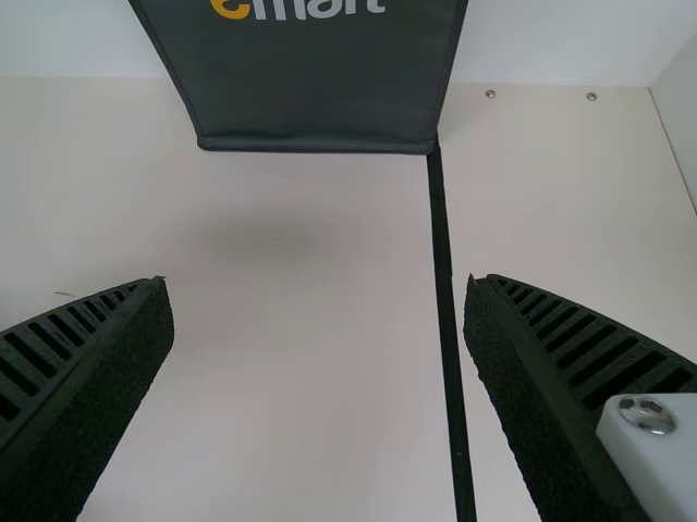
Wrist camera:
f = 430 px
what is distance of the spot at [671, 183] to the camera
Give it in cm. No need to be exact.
52cm
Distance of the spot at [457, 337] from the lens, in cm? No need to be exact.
44cm
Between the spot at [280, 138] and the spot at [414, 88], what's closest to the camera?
the spot at [414, 88]
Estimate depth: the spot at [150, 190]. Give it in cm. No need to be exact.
50cm
